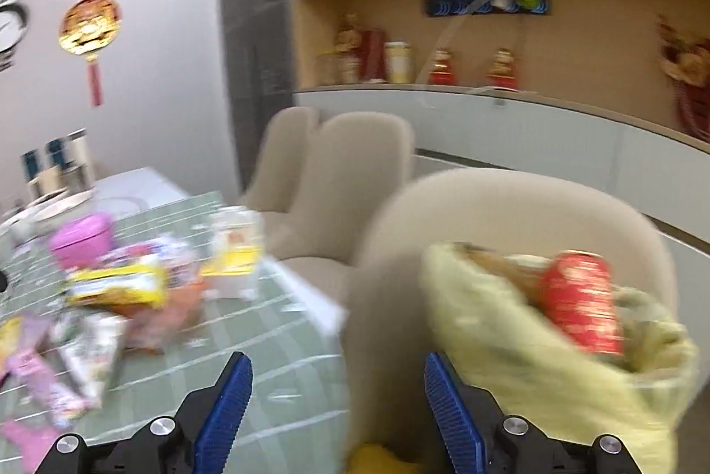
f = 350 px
- To centre the red paper cup in the shot, which way should the camera pan, right or left?
= right
- If this image were projected onto a see-through screen, is the red paper cup on the right or left for viewers behind the screen?
= left
